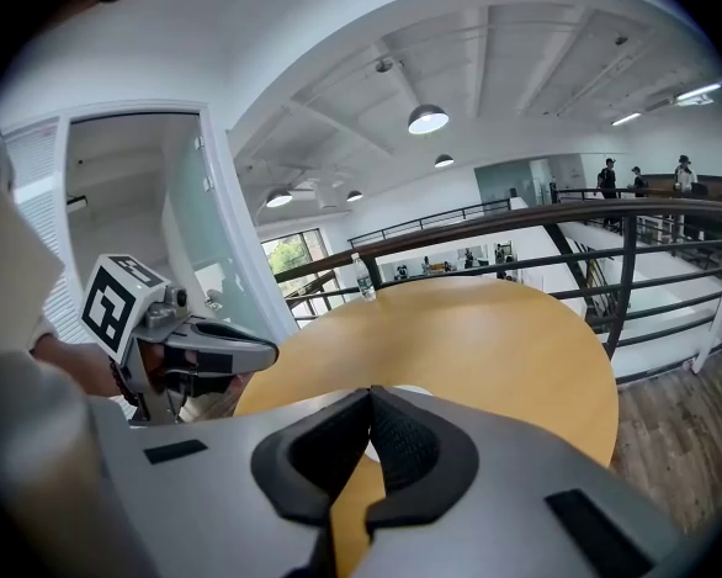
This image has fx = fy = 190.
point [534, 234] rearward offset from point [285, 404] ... 288.8 centimeters
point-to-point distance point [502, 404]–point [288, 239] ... 635.7 centimeters
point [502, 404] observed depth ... 22.6 centimeters
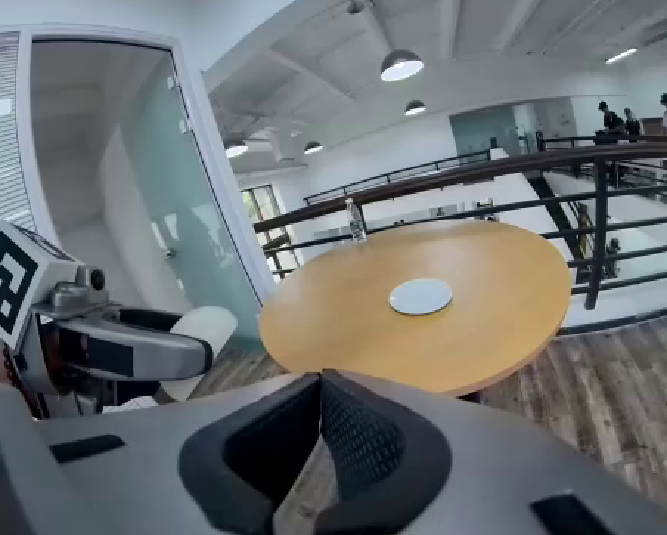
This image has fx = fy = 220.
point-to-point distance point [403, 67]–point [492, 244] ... 255.2 centimeters
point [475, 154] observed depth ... 536.7 centimeters
